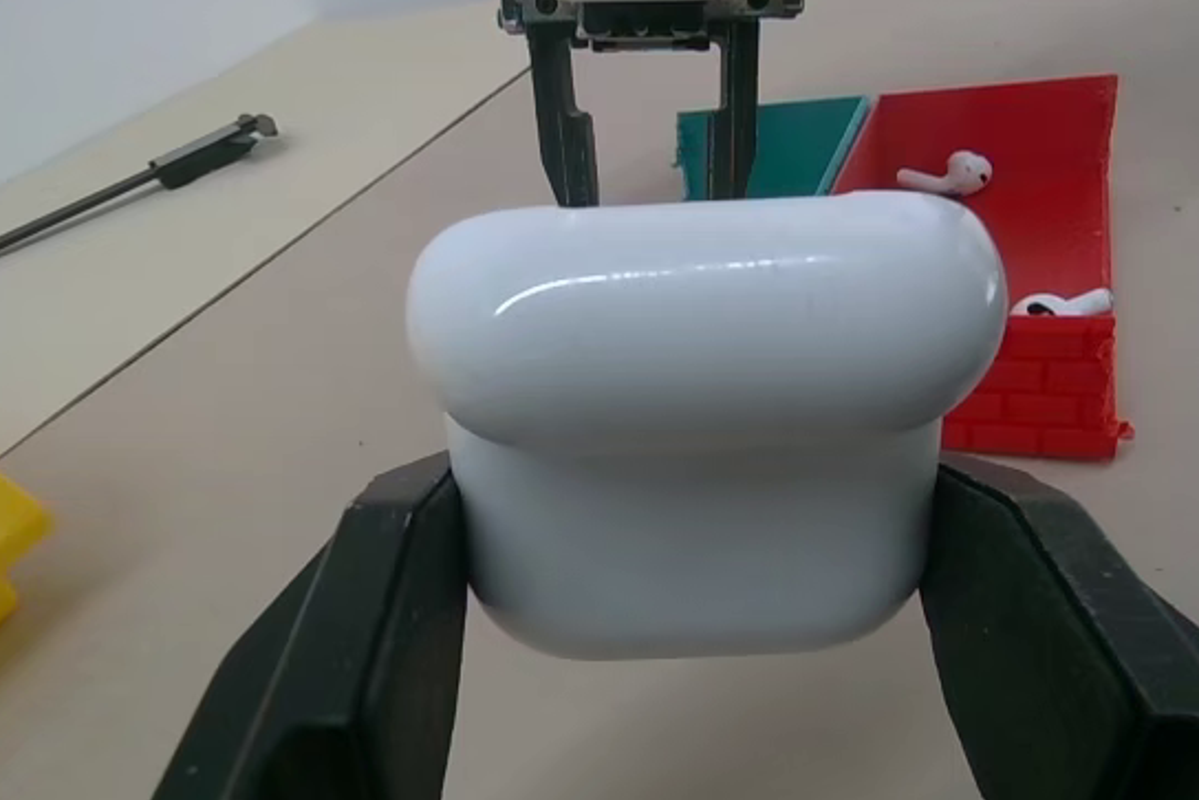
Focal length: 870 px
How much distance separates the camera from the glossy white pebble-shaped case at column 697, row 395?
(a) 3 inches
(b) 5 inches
(a)
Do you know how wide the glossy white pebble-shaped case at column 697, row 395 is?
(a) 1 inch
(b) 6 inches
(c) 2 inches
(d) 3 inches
(c)
